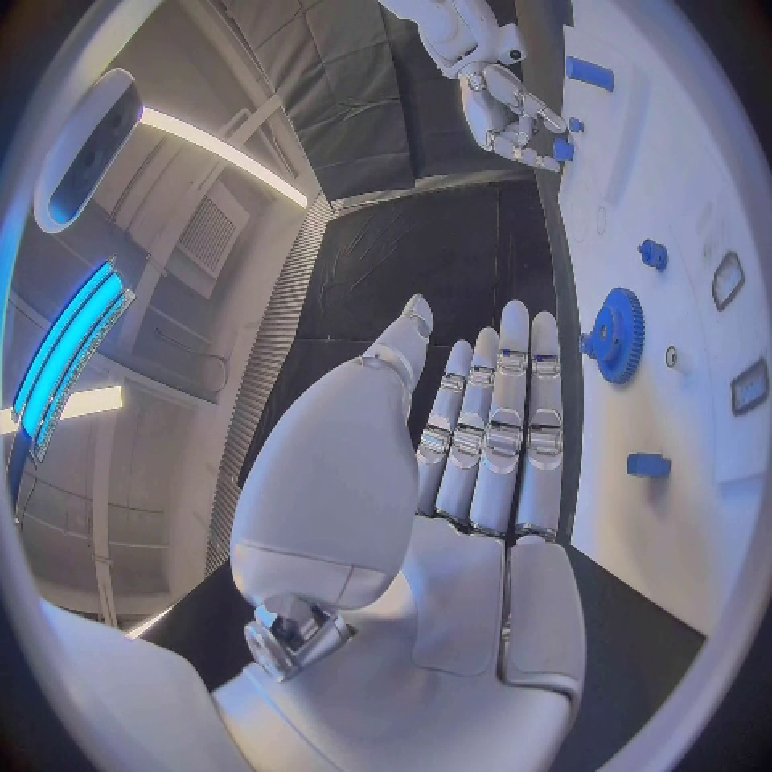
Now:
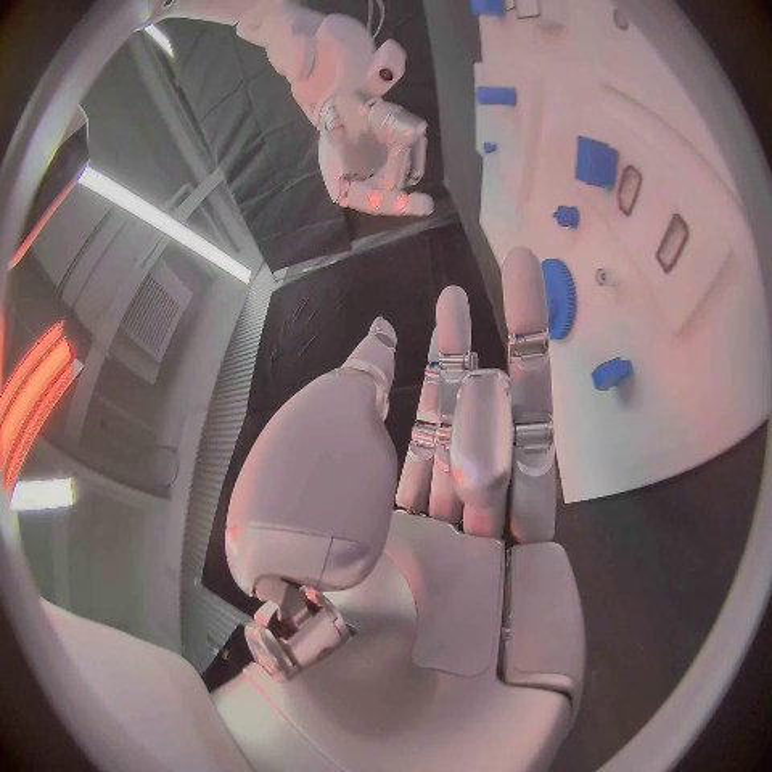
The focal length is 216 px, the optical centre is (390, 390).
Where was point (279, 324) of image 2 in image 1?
[333, 254]
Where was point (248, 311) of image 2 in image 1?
[305, 236]
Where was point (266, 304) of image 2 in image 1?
[322, 233]
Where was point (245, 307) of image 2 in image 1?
[301, 231]
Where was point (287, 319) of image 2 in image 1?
[342, 250]
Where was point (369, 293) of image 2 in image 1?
[428, 238]
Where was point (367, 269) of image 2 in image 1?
[429, 212]
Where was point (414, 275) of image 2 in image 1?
[478, 229]
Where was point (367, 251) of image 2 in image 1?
[430, 192]
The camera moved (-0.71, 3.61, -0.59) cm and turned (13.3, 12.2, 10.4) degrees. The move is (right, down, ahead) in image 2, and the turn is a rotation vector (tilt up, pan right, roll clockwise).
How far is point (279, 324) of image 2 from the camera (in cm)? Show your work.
Match in image 1: (333, 254)
Lens distortion: too large to triangulate
Depth: about 118.8 cm
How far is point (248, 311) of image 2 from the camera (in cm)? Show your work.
Match in image 1: (305, 236)
Lens distortion: too large to triangulate
Depth: about 143.6 cm
